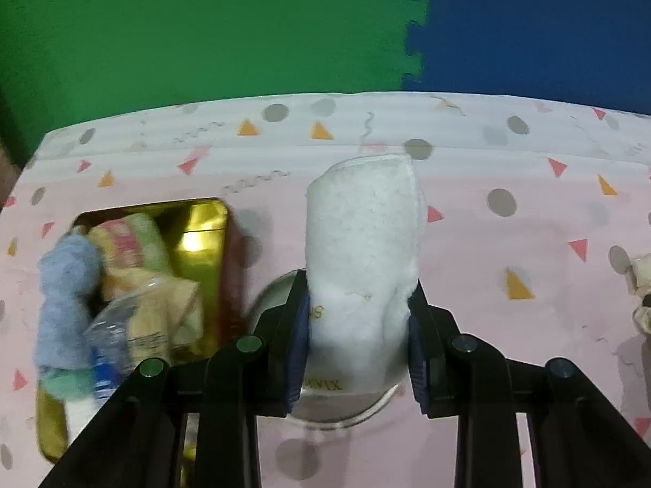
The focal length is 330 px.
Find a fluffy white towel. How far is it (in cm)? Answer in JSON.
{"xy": [363, 240], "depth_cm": 10.6}
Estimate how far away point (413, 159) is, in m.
0.334
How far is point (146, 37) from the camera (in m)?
0.326
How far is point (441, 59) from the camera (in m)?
0.383
